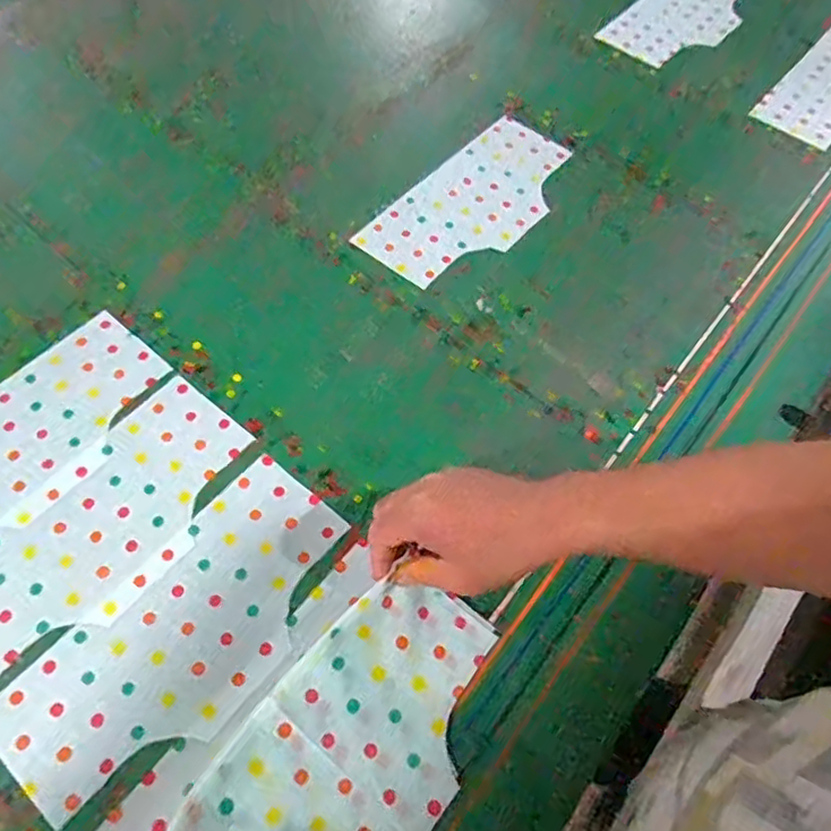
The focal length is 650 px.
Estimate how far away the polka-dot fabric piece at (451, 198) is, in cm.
75.2
